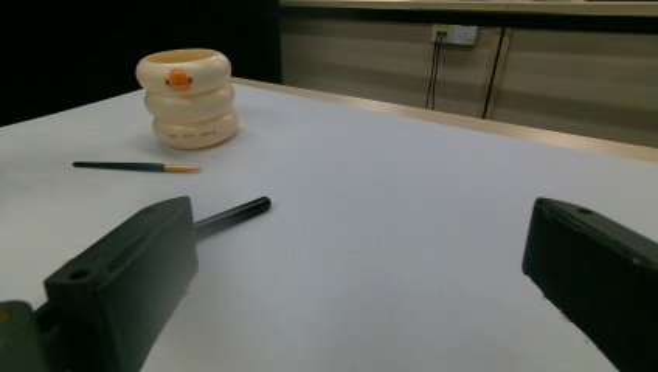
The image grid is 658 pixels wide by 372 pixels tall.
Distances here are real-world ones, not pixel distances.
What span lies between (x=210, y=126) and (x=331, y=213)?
195 mm

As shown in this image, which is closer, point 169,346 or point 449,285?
point 169,346

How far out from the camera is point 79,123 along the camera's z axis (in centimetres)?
48.6

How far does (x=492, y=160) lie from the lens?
358 mm

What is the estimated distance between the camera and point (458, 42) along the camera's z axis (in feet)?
4.405

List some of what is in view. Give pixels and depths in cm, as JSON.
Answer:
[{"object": "cream ringed cup", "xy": [187, 96], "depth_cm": 36.1}, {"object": "black makeup brush", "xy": [235, 214], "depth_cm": 27.4}]

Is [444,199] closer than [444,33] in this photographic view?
Yes

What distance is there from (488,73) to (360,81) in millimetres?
564

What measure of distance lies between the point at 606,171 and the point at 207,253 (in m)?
0.381

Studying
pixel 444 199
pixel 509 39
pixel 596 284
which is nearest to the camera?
pixel 596 284

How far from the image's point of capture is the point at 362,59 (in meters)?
1.583

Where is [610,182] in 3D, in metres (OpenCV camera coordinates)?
(0.265, -0.003, 0.315)

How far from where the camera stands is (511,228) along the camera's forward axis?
0.863 ft

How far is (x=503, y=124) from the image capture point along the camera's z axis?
1.604 feet

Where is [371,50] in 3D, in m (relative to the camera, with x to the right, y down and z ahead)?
(0.197, -0.620, 1.541)

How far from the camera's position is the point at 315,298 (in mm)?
212

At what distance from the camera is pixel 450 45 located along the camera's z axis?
137.5cm

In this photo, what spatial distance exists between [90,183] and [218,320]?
0.236 metres
